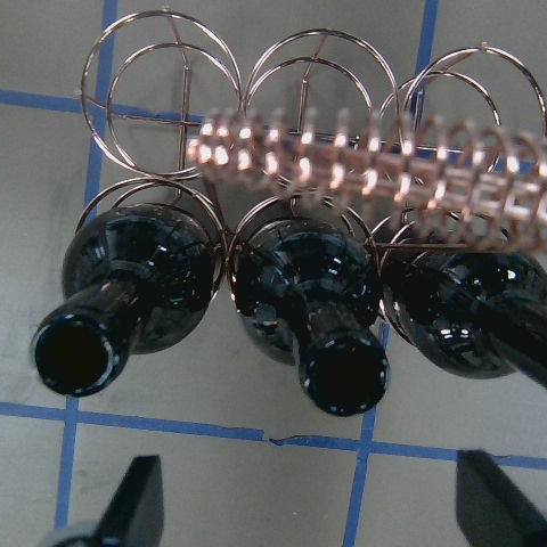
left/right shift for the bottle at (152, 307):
Left: 2.3 inches
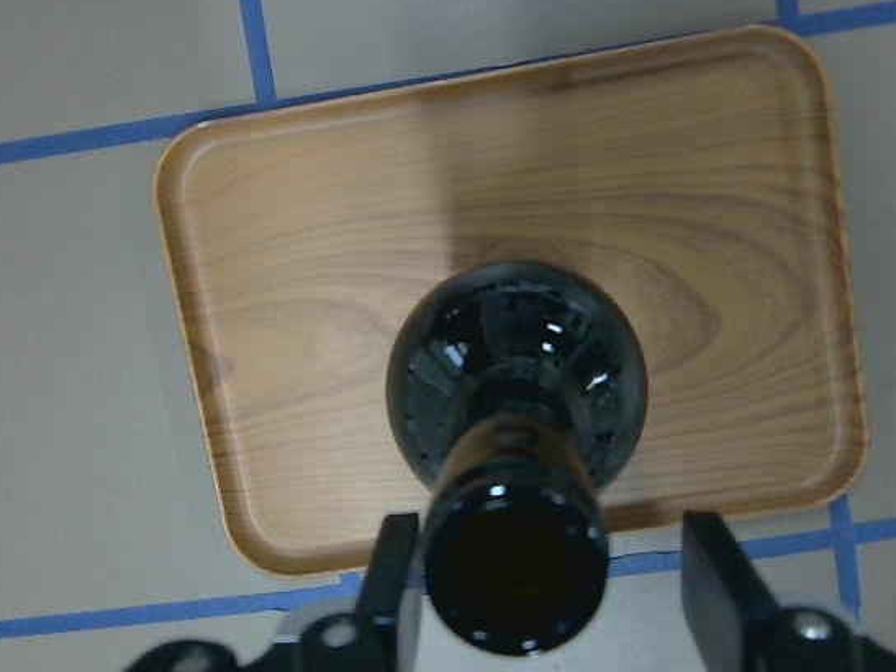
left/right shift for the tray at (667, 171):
Right: 2.7 inches
